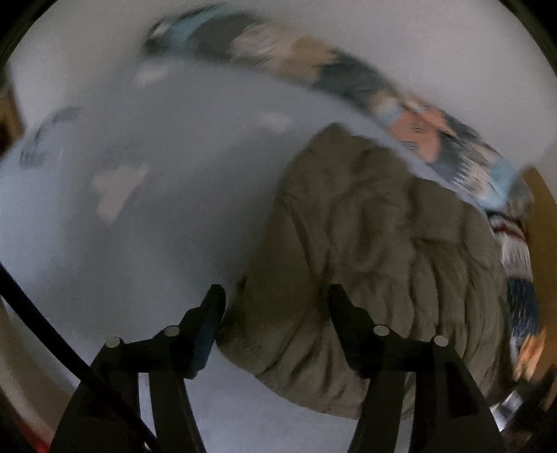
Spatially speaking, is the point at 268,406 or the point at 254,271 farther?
the point at 268,406

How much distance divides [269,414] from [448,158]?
781 mm

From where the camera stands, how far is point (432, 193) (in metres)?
0.210

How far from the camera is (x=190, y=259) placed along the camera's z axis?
224mm

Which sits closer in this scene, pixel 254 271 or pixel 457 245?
pixel 254 271

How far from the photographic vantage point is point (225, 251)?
0.240m

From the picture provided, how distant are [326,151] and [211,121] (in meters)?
0.237

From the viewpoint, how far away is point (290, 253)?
0.154m

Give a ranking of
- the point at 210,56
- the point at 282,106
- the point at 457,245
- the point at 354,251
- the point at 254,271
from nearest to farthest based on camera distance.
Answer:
the point at 254,271, the point at 354,251, the point at 457,245, the point at 282,106, the point at 210,56

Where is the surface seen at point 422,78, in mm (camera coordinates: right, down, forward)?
(693, -741, 642)

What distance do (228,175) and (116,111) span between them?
0.297m

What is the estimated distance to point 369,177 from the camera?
203 millimetres

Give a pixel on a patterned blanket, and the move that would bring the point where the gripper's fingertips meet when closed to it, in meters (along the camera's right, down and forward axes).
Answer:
(428, 129), offset (0.481, -0.367, 0.369)

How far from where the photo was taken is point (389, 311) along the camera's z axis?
14.8cm

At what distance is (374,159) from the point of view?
206mm

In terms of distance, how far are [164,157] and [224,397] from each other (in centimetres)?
31.5

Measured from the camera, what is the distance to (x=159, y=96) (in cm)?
33.2

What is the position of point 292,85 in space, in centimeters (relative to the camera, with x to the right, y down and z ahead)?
(4.0, -40.6, 49.0)
